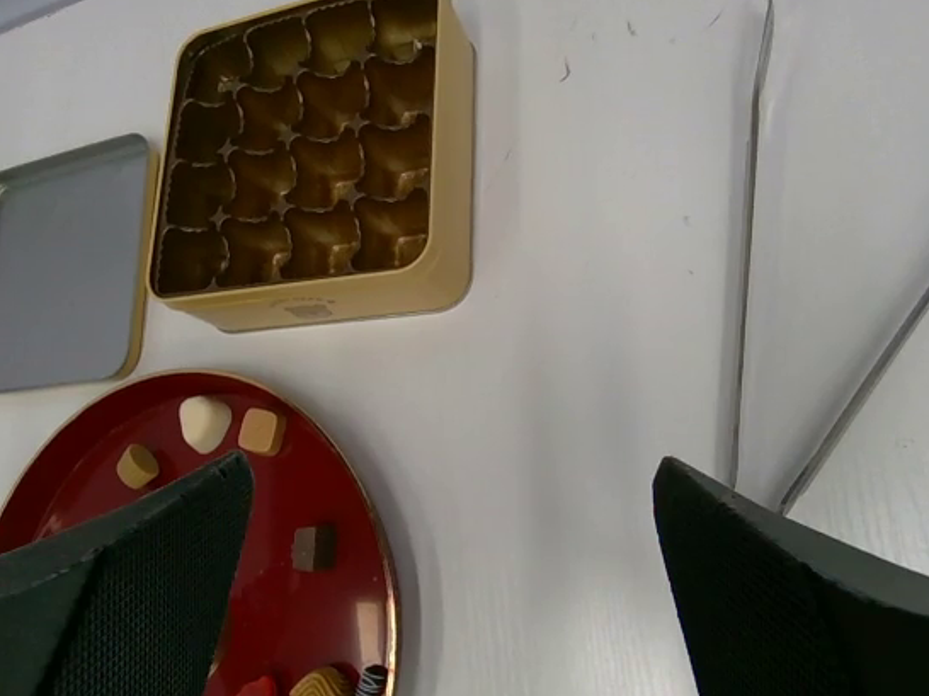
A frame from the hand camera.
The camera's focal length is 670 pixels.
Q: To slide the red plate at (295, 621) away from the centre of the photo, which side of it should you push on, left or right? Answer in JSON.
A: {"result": "right"}
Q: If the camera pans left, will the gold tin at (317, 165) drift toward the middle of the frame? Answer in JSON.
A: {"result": "yes"}
